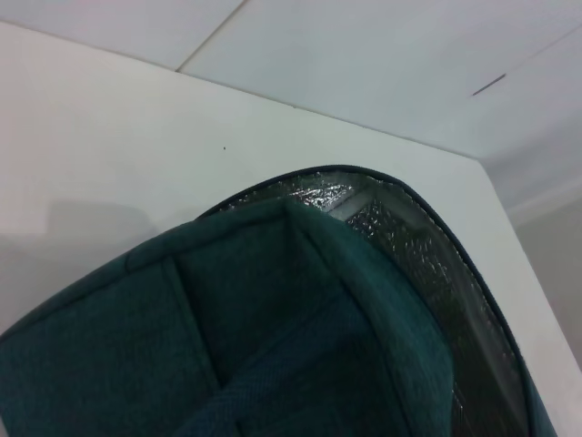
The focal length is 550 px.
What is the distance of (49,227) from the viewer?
304 millimetres

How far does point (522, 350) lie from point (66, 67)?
0.631 meters

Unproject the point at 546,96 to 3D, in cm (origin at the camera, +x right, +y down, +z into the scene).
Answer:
(34.9, -16.6, 74.5)

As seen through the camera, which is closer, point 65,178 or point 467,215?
point 65,178

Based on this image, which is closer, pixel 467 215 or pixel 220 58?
pixel 220 58

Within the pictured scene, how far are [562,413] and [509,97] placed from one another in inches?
16.20

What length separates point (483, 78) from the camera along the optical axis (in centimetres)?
63.5

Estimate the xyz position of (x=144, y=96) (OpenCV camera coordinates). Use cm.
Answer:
(-10.3, -9.1, 40.6)

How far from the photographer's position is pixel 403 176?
693 millimetres

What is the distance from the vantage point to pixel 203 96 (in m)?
0.460

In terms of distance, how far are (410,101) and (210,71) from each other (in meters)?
0.269

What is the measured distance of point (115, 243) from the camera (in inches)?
13.02

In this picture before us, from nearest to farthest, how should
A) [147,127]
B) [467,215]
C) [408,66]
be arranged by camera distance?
1. [147,127]
2. [408,66]
3. [467,215]

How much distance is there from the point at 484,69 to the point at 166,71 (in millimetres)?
362

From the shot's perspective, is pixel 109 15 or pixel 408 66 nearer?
pixel 109 15

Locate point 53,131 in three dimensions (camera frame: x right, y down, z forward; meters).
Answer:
(-0.138, -0.054, 0.333)

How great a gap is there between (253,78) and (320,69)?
6.6 cm

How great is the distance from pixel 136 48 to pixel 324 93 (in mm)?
210

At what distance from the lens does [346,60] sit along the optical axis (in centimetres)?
50.9

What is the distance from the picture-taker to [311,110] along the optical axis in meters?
0.585

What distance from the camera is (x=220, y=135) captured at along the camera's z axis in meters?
0.454

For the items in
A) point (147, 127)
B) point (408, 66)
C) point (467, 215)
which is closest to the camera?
point (147, 127)

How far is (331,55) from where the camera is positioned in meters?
0.493
